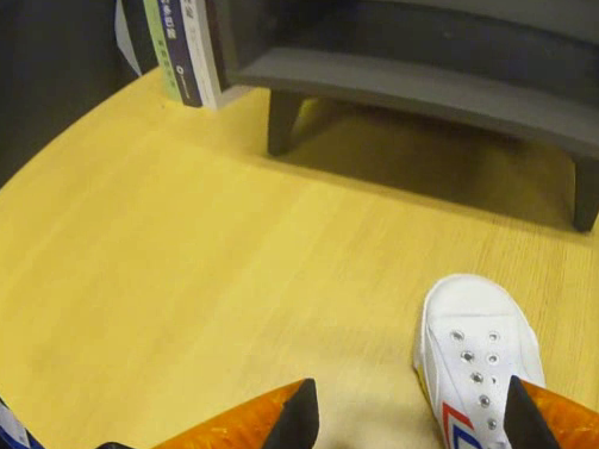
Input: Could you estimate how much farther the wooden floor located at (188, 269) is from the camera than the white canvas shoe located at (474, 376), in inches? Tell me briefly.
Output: 5.1 inches farther.
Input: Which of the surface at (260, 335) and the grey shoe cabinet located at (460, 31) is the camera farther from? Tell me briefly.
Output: The grey shoe cabinet located at (460, 31).
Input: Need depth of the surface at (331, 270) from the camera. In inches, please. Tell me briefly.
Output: 12.3 inches from the camera.
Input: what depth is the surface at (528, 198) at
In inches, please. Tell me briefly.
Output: About 13.2 inches from the camera.
